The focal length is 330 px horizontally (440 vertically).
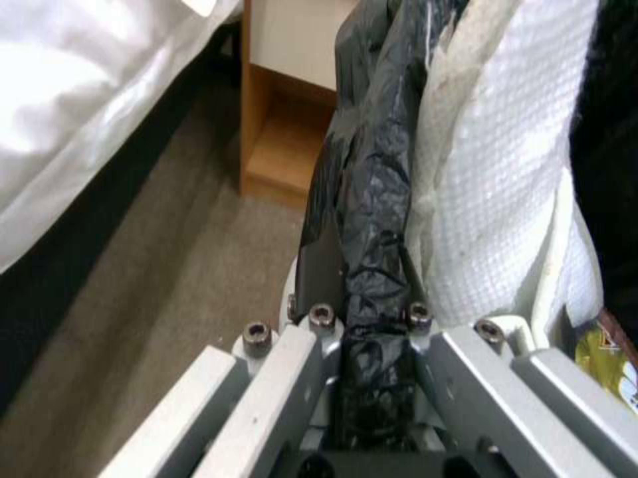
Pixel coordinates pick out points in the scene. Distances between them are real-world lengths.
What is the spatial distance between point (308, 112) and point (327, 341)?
88.8 centimetres

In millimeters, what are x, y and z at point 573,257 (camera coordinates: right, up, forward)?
(121, -6, 151)

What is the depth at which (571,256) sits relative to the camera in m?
0.148

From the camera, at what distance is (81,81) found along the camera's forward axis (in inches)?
10.34

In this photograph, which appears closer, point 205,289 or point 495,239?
point 495,239

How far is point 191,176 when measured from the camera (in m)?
0.823

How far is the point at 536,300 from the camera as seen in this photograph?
0.136 m

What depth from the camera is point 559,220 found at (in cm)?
13.4

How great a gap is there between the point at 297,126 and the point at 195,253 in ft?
1.233

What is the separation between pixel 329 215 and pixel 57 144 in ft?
0.822

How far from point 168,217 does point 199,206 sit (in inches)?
2.78

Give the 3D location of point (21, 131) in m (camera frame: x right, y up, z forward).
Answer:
(-0.202, 0.056, 0.221)

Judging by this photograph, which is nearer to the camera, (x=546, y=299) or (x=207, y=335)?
(x=546, y=299)

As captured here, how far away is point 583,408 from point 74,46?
13.36 inches

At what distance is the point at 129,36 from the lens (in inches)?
11.81

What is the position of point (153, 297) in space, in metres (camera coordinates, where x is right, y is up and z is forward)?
(-0.325, -0.087, 0.648)

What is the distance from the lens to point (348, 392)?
9.1 centimetres

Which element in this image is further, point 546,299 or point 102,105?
point 102,105

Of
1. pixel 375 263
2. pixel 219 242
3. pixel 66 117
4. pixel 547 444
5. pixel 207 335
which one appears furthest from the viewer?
pixel 219 242

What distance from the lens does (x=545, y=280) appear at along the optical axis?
0.444 ft

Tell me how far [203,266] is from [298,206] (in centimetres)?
25.9

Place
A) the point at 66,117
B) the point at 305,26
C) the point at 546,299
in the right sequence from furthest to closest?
the point at 305,26 > the point at 66,117 > the point at 546,299

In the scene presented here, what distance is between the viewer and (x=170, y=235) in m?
0.725
